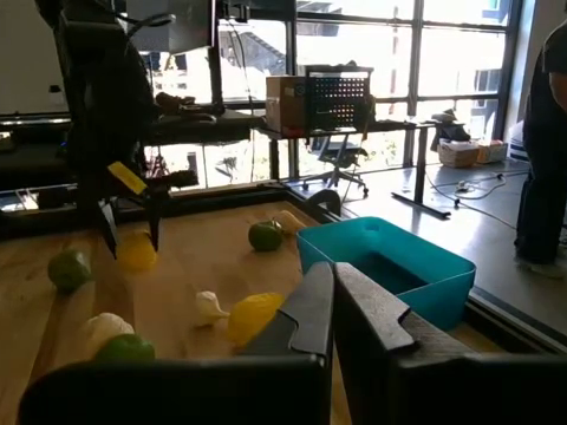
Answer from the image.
sensor-to-point at [455, 83] distance: 432.6 centimeters.
d_depth(the point at [506, 119], the point at [202, 20]): 359.7 centimeters.
nearer item, the point at [38, 174] vs the point at [546, 210]: The point at [38, 174].
viewer distance to the point at [148, 329]: 40.5 centimeters.
the point at [184, 46] camera range: 117.0 centimeters.
